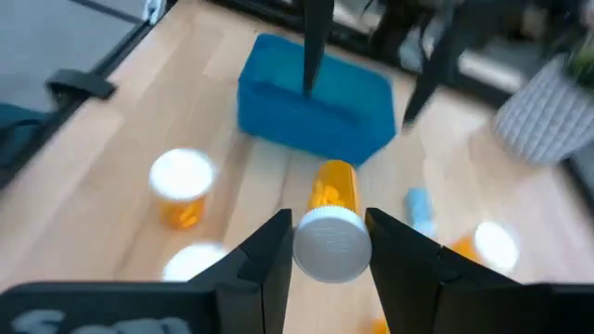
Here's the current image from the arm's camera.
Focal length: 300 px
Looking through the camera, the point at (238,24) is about 0.49 meters away.
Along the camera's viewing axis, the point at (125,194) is 0.28 meters out.
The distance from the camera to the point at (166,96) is 0.36 meters.
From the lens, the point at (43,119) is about 0.29 meters away.
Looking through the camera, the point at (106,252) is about 0.24 meters away.
